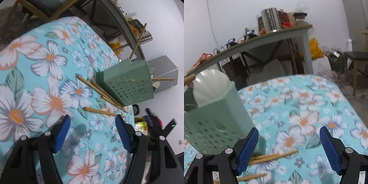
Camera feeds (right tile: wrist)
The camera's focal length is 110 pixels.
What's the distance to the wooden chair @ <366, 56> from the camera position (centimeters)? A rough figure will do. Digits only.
82
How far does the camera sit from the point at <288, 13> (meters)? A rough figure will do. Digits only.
1.49
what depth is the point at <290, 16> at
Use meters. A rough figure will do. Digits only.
1.32
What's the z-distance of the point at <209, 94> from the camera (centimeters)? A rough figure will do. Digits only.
14
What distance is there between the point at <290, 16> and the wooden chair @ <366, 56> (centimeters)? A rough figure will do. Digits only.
115
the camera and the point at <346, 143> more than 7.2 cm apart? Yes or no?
Yes
